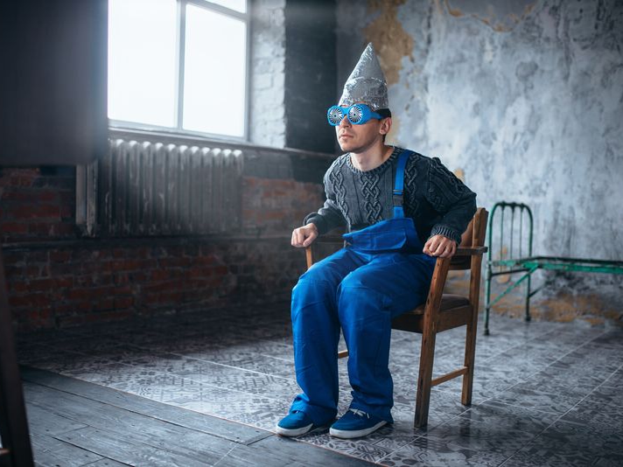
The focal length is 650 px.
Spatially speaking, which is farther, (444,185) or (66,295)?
(66,295)

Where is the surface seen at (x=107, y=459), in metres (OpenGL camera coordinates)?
(-0.61, -0.68, -1.93)

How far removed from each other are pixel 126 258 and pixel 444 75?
2973 mm

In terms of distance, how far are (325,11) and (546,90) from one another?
2.18 m

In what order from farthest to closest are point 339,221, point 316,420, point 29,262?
1. point 29,262
2. point 339,221
3. point 316,420

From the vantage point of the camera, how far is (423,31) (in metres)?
5.54

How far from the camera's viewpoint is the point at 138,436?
2.13m

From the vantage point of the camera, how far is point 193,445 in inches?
81.2

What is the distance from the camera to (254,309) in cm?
503

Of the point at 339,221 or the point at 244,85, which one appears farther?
the point at 244,85

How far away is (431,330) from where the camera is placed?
230 centimetres

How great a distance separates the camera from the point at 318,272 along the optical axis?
233 cm

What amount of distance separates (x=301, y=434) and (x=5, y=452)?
110cm

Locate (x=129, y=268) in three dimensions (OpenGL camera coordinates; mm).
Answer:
(-1232, -233, -4340)

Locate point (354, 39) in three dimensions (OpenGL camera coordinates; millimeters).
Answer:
(403, 1804, -6034)

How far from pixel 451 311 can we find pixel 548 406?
0.62 m

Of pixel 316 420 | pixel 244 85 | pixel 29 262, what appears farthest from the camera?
pixel 244 85

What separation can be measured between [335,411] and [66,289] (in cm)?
235

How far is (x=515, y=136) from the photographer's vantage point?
16.6 feet

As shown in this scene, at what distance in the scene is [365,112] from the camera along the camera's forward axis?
243 centimetres

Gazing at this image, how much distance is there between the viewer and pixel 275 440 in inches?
84.2

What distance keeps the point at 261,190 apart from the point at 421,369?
323 cm

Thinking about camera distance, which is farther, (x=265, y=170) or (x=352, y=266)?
(x=265, y=170)
